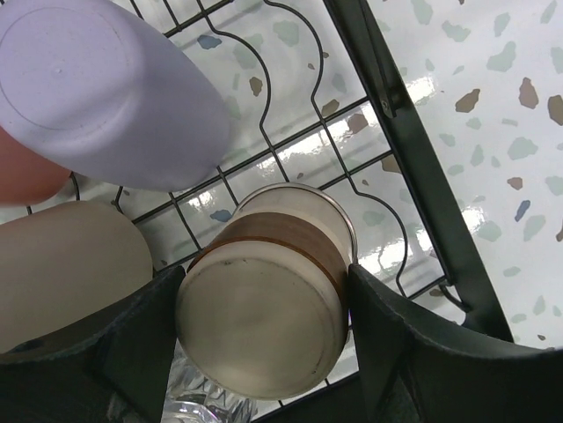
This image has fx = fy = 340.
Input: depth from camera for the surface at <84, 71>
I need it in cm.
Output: 10.4
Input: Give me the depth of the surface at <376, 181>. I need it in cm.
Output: 23.6
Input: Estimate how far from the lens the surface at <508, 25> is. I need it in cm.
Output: 22.2
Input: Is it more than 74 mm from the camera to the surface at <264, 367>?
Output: yes
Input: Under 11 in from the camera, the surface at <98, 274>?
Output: yes
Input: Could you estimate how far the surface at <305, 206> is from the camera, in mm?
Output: 164
